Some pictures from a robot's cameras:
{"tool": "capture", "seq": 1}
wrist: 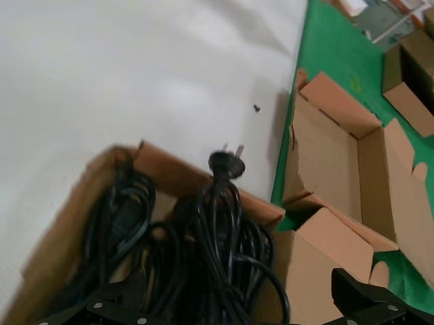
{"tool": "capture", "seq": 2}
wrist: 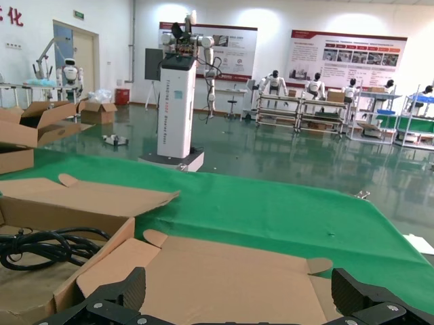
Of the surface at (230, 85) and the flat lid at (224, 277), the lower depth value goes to the flat lid at (224, 277).
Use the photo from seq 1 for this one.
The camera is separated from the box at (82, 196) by 8.6 inches.
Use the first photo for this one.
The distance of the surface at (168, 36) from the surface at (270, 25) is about 10.5 inches.
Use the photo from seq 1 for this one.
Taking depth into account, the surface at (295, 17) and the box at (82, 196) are 25.6 inches apart.
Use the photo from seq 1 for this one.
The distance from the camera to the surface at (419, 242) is 18.6 inches.
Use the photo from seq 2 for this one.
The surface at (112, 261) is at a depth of 13.3 inches.
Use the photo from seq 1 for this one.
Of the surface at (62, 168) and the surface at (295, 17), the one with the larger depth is the surface at (295, 17).
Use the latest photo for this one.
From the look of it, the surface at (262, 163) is 148.4 inches from the camera.
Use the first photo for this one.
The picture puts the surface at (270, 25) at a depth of 22.3 inches.
